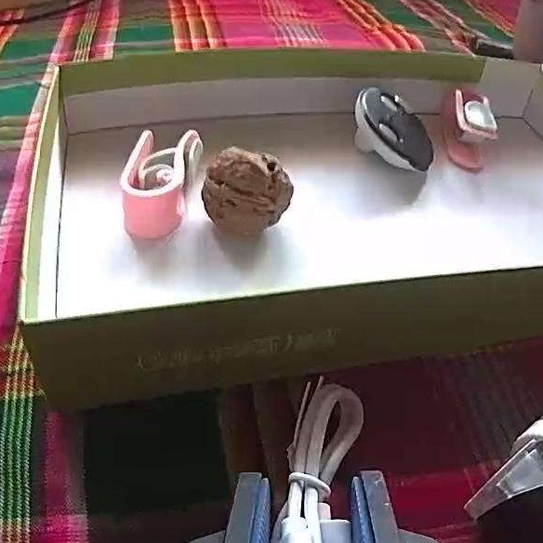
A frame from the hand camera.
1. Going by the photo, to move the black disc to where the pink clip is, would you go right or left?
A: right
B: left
B
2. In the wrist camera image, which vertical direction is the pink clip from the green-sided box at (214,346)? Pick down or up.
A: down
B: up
B
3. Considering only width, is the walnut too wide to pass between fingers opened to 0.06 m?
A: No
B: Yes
A
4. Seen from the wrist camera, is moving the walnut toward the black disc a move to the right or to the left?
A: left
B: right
B
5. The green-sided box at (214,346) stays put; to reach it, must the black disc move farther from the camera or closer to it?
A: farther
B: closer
B
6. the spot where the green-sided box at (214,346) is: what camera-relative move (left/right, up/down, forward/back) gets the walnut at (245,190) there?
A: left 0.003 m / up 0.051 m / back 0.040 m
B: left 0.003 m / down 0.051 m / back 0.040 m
B
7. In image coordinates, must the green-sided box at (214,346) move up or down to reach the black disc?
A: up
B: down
A
